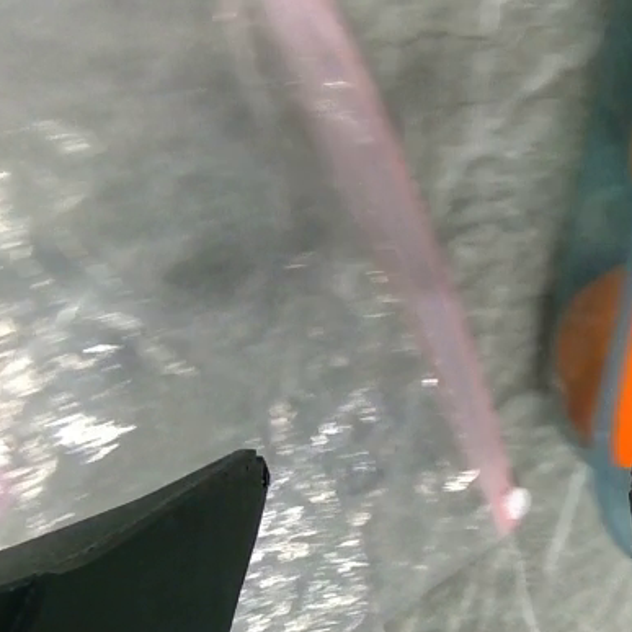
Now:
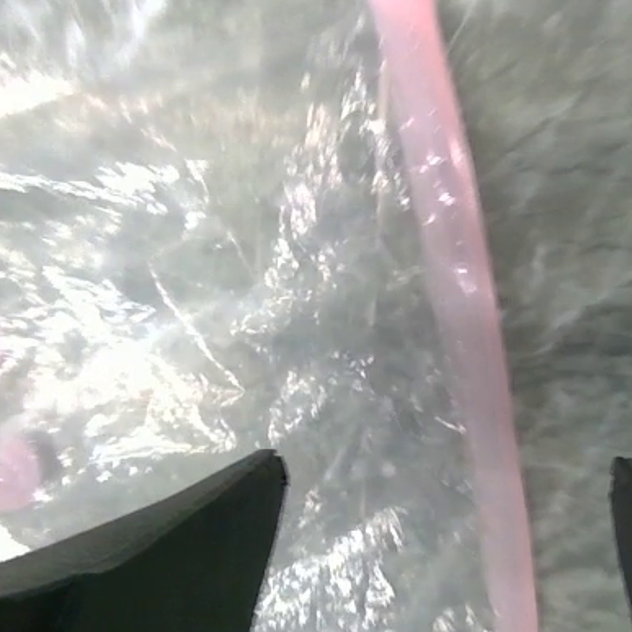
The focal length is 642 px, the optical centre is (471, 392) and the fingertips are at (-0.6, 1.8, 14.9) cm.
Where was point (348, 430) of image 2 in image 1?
[295, 334]
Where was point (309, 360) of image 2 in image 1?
[238, 279]
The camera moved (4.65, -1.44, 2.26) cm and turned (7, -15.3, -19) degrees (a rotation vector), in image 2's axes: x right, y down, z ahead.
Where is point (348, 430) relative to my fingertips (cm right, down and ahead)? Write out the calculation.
Match in image 1: (295, 334)
Lens distortion: small
Without the rotation = (295, 334) rotated by (-7, 15.3, 19) degrees = (483, 388)
Disparity in x = 483 − 348 = 135 px
Pixels from centre = 483 − 471 = 12 px
Depth = (focal length × move right − pixels from centre × move ahead) ÷ disparity = (642 × 4.65 − 12 × 2.26) ÷ 135 = (2985.3 − 27.12) ÷ 135 = 2958.18 ÷ 135 = 21.9 cm
Right of the camera = (x − centre x) × depth ÷ focal length = (348 − 471) × 21.9 ÷ 642 = -4.2 cm
Down from the camera = (y − centre y) × depth ÷ focal length = (430 − 392) × 21.9 ÷ 642 = 1.3 cm
From the fingertips = (right, down, depth) − fingertips = (-4.2, 1.3, 21.9) − (-0.6, 1.8, 14.9) = (-3.6, -0.5, 7.0) cm
Is that point where the fingertips would close? no
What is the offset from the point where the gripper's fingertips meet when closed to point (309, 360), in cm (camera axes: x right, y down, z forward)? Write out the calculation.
Match in image 1: (238, 279)
Lens distortion: small
Without the rotation = (238, 279) rotated by (-7, 15.3, 19) degrees = (451, 324)
Disparity in x = 451 − 309 = 142 px
Pixels from centre = 451 − 471 = -20 px
Depth = (focal length × move right − pixels from centre × move ahead) ÷ disparity = (642 × 4.65 − (-20) × 2.26) ÷ 142 = (2985.3 − (-45.2)) ÷ 142 = 3030.5 ÷ 142 = 21.3 cm
Right of the camera = (x − centre x) × depth ÷ focal length = (309 − 471) × 21.3 ÷ 642 = -5.4 cm
Down from the camera = (y − centre y) × depth ÷ focal length = (360 − 392) × 21.3 ÷ 642 = -1.1 cm
From the fingertips = (right, down, depth) − fingertips = (-5.4, -1.1, 21.3) − (-0.6, 1.8, 14.9) = (-4.8, -2.9, 6.4) cm
Is that point where the fingertips would close? no
